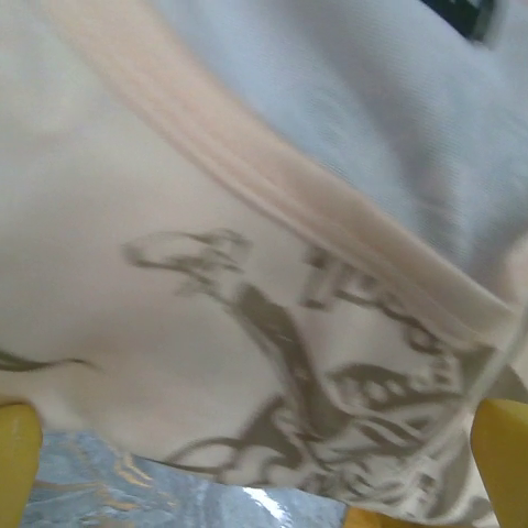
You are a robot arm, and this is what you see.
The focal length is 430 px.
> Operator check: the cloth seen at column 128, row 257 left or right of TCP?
left
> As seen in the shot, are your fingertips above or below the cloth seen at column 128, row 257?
below
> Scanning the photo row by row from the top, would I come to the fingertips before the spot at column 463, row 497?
yes
